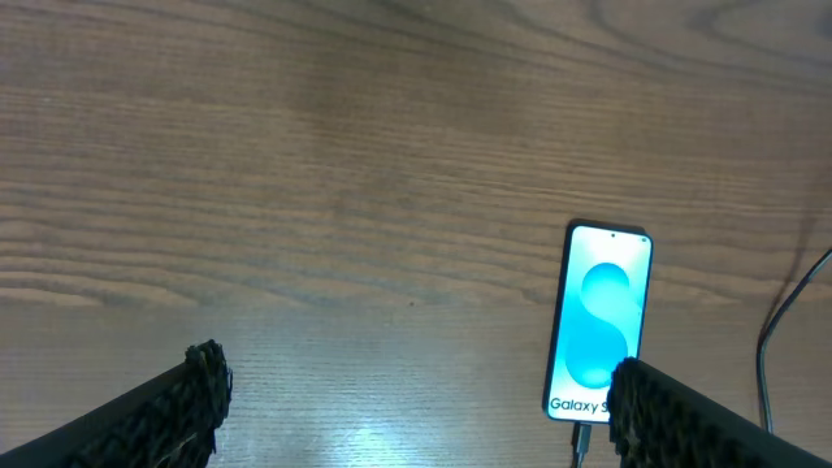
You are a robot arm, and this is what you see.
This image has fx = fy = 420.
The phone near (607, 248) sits 0.342 m from the camera.
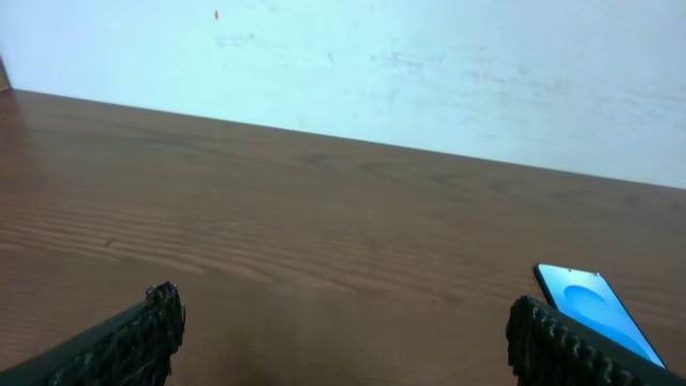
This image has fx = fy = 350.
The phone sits 0.353 m from the camera.
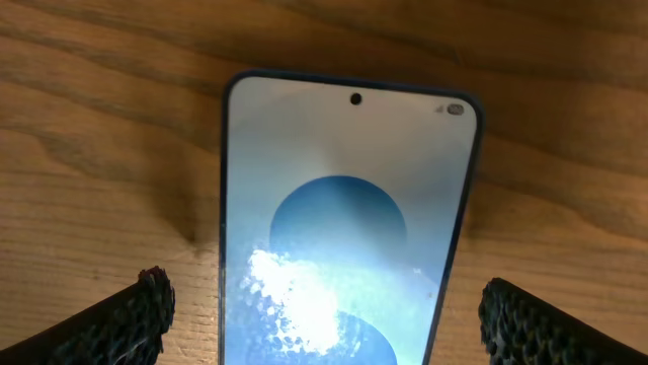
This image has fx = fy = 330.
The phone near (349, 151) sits 0.097 m from the camera.
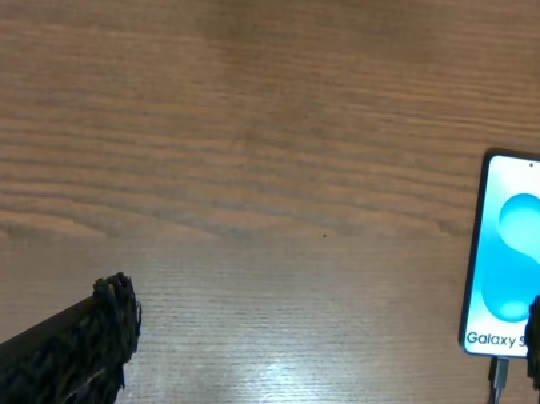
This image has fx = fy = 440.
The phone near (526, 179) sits 0.342 m from the camera.
